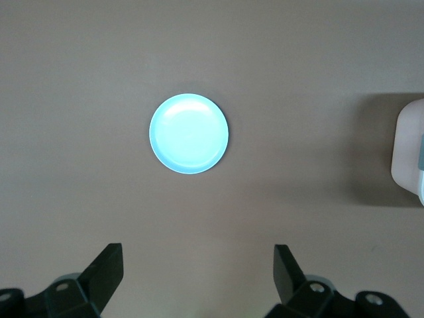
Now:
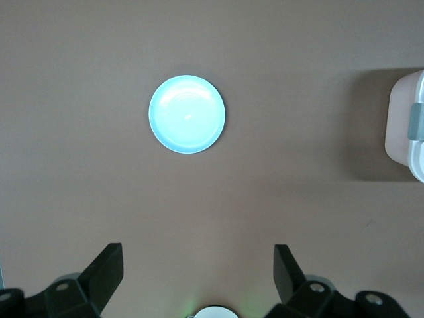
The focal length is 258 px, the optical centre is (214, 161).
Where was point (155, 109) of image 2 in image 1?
[156, 127]
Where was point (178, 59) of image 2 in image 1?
[181, 77]
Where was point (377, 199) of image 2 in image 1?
[382, 224]
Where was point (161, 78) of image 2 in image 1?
[163, 95]
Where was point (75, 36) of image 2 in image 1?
[75, 50]
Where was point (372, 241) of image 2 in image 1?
[377, 268]
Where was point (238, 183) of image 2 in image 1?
[240, 204]
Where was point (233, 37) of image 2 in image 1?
[238, 56]
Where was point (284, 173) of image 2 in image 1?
[287, 196]
